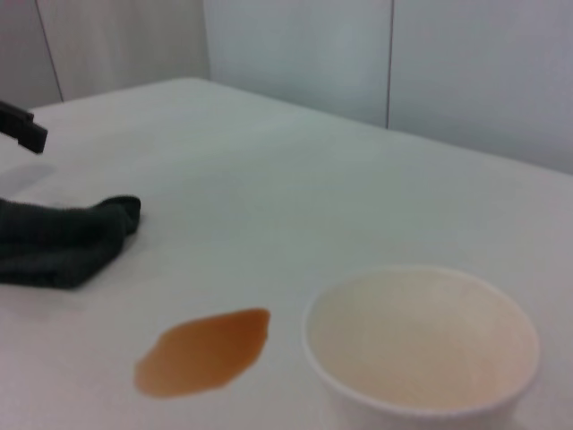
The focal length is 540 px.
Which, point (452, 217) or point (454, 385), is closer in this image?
point (454, 385)

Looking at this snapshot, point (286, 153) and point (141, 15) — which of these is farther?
point (141, 15)

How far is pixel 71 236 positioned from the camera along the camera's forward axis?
1.231ft

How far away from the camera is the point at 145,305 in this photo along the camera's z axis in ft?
1.079

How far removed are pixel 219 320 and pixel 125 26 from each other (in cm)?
112.3

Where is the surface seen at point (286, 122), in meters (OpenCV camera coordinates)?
(-0.007, -0.114, 0.651)

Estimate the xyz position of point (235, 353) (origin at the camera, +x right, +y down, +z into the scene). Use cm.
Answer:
(-3.0, 7.2, 28.5)

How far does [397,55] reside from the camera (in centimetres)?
61.6

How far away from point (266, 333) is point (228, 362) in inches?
1.12

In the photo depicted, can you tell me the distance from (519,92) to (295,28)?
1.082 ft

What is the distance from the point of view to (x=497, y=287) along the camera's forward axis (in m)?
0.331

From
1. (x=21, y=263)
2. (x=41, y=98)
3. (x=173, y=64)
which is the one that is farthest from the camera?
(x=41, y=98)

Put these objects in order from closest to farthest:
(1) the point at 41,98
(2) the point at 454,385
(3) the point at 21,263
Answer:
(2) the point at 454,385
(3) the point at 21,263
(1) the point at 41,98

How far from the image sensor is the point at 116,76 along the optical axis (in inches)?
54.24

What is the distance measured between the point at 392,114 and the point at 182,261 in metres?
0.367

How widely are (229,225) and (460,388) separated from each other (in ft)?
0.734

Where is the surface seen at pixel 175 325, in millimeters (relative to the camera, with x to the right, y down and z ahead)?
(-67, 62, 309)

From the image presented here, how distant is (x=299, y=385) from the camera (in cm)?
26.2

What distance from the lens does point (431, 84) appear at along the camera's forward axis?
591 mm

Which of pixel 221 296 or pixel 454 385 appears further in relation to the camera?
pixel 221 296

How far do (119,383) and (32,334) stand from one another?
75mm

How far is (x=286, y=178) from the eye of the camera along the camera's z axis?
49.8 centimetres

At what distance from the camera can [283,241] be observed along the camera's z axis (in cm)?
39.4
